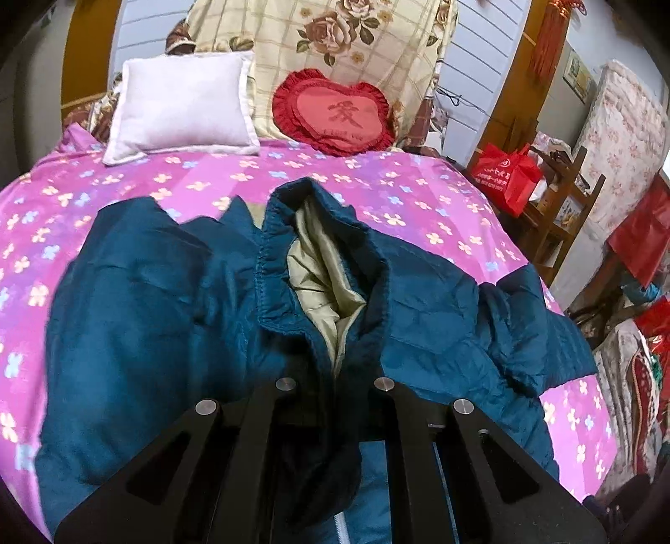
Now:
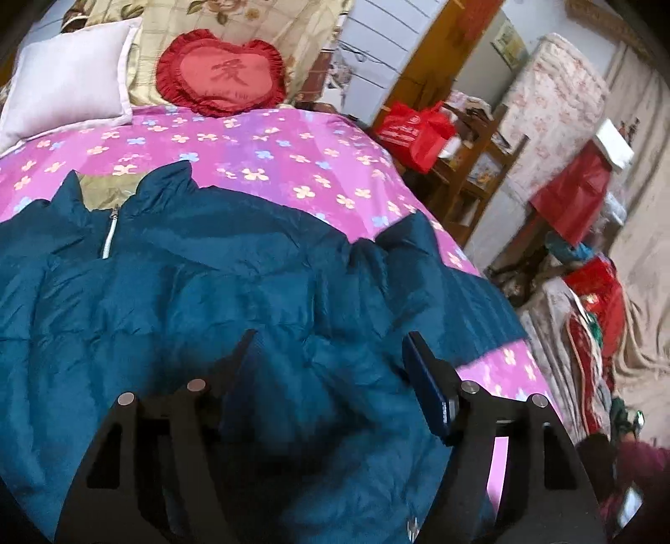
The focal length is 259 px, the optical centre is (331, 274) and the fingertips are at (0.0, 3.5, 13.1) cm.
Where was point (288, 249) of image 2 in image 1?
[442, 289]
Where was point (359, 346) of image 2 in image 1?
[491, 363]
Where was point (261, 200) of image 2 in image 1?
[412, 245]
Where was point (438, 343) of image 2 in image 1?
[542, 362]
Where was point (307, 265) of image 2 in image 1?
[455, 302]
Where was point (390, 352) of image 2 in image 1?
[511, 368]
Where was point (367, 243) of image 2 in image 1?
[491, 286]
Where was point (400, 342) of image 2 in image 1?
[519, 361]
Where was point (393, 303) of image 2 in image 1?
[514, 332]
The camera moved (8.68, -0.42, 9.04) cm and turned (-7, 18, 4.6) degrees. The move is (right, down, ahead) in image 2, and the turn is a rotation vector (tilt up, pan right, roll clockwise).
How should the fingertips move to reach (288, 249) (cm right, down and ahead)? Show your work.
Same point in image 1: (442, 289)
Lens distortion: too large to triangulate
Estimated depth: about 26.9 cm
Right of the camera = (x - centre x) * depth / focal length = (288 - 331) * 26.9 / 259 = -4.5 cm
Down from the camera = (y - centre y) * depth / focal length = (249 - 274) * 26.9 / 259 = -2.6 cm
Offset = (right, down, depth) - fingertips = (-4.5, -2.6, 26.9) - (0.0, 3.5, 13.1) = (-4.5, -6.1, 13.8) cm
If I closed now, would that point be between the fingertips? no
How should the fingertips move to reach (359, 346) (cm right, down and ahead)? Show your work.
Same point in image 1: (491, 363)
Lens distortion: too large to triangulate
Estimated depth: about 23.1 cm
Right of the camera: about 2.6 cm
Down from the camera: about 6.7 cm
Offset = (right, down, depth) - fingertips = (2.6, 6.7, 23.1) - (0.0, 3.5, 13.1) = (2.6, 3.2, 10.0) cm
If I closed now, would that point be between the fingertips? no
